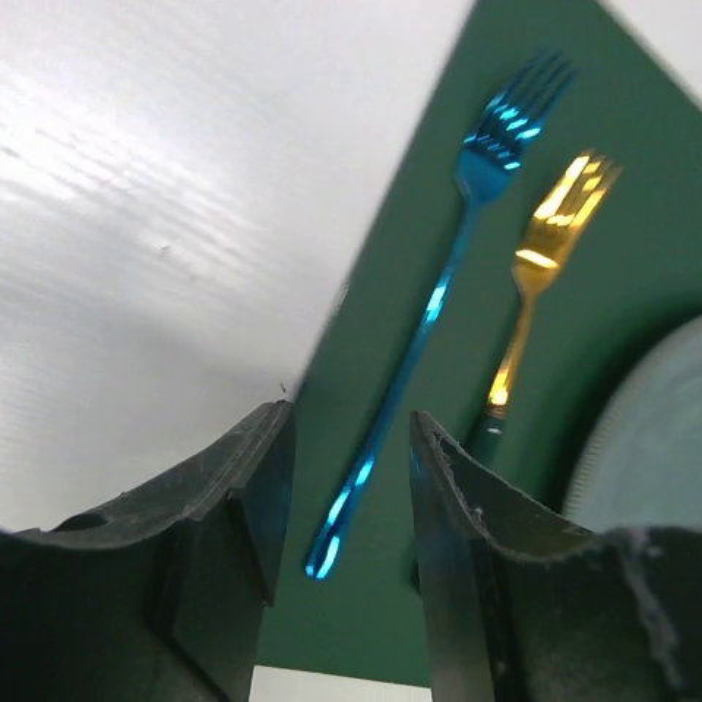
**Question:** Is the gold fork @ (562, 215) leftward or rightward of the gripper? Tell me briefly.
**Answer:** Confirmed: right.

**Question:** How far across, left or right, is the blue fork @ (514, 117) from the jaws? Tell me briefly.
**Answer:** For the blue fork @ (514, 117): 58 mm right.

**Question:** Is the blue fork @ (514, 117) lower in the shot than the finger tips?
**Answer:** No.

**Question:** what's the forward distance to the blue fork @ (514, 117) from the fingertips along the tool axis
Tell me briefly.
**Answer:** Roughly 126 mm ahead of the tips.

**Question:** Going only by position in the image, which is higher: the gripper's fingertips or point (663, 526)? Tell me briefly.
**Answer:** In the image, the gripper's fingertips appear higher than point (663, 526).

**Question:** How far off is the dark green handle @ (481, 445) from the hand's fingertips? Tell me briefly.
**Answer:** 104 mm, roughly.

